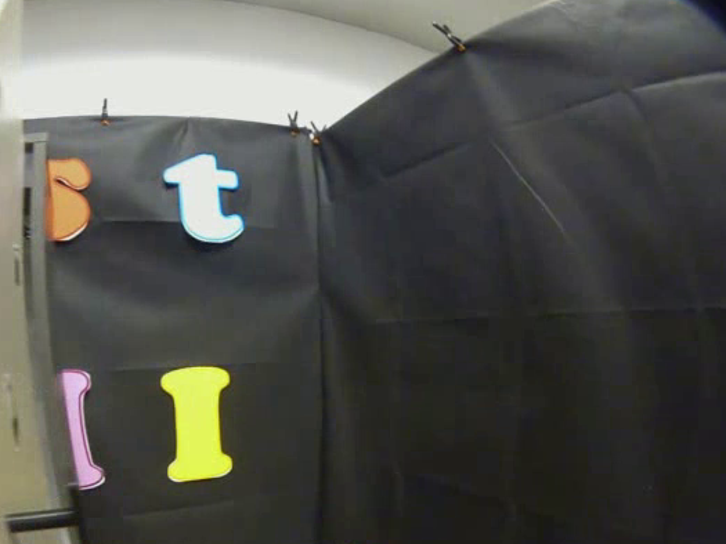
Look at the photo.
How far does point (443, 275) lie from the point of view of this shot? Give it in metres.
0.849

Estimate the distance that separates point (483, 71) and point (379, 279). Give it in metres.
0.560

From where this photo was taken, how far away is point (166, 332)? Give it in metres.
0.912

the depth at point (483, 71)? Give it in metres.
0.739

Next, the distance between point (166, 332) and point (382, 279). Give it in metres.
0.491

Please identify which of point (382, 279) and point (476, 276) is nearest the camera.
point (476, 276)

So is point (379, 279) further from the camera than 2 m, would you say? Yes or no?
no

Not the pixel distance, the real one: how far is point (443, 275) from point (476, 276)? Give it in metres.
0.082

